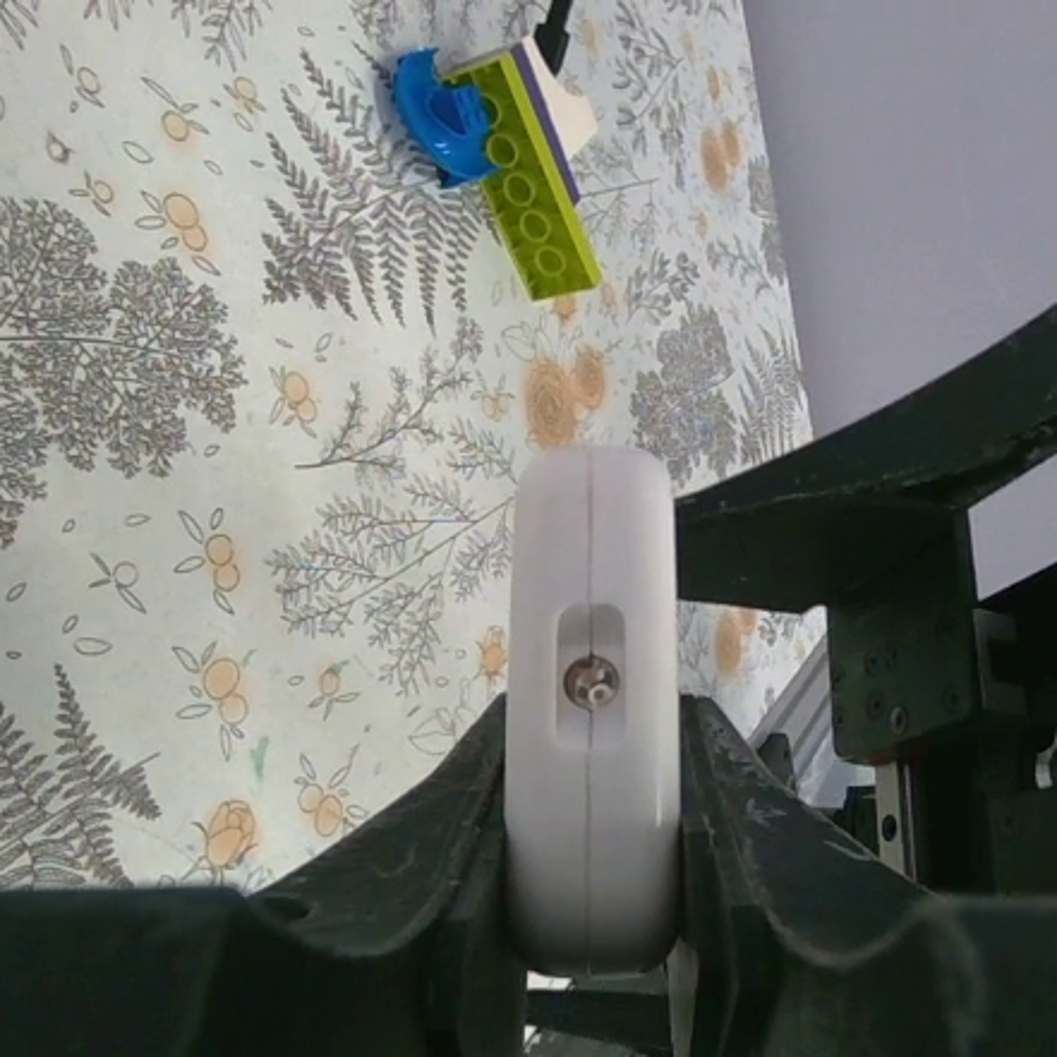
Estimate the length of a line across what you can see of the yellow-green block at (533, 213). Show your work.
Physical span ≈ 9.6 cm
Edges: (477, 63), (564, 294)
Apparent span = √((564 - 477)² + (294 - 63)²) = 247 px
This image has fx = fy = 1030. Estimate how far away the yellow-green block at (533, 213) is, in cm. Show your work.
Distance = focal length · physical span / apparent span = 1030 · 9.6 / 247 = 40.0 cm
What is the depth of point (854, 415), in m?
0.80
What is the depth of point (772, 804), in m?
0.10
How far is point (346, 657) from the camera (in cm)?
33.6
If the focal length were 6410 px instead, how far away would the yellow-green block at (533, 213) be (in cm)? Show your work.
Distance = focal length · physical span / apparent span = 6410 · 9.6 / 247 = 249.1 cm
